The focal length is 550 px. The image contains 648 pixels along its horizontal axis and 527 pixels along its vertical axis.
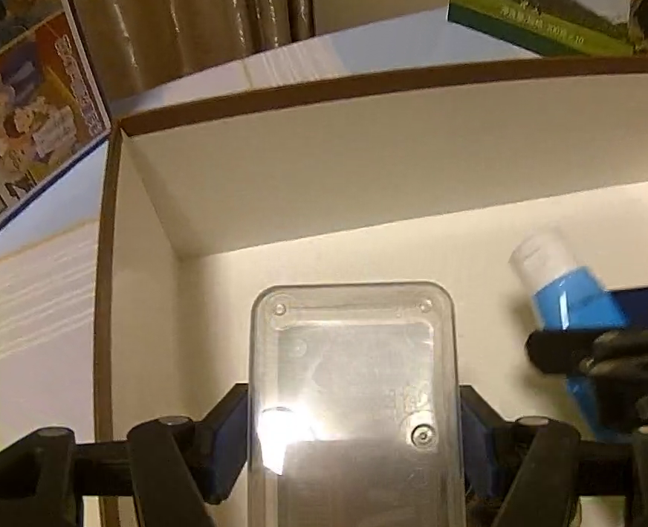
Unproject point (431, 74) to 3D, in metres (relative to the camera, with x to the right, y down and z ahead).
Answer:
(0.049, -0.088, 0.244)

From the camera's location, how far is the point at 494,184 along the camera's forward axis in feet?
1.051

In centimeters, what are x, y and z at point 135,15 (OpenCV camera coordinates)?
(-46.7, -60.1, 120.6)

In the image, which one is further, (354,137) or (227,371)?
(227,371)

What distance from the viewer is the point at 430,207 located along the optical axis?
32.9 cm

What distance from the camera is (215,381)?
28.7 centimetres

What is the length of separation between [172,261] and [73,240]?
8.9 centimetres

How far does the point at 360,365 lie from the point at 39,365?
0.791 ft

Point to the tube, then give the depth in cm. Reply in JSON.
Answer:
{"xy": [563, 289], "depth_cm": 21.0}

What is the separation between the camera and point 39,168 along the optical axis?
35.2 centimetres

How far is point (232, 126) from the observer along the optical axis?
9.79 inches

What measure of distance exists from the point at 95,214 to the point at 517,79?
0.276 metres

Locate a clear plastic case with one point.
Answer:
[353, 378]

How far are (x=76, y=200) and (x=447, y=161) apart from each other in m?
0.251

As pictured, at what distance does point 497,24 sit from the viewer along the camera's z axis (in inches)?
16.96

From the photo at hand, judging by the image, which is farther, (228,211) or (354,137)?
(228,211)

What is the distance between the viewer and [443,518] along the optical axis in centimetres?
12.0

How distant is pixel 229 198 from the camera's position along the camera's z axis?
292 millimetres

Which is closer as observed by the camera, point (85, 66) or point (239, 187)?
point (239, 187)
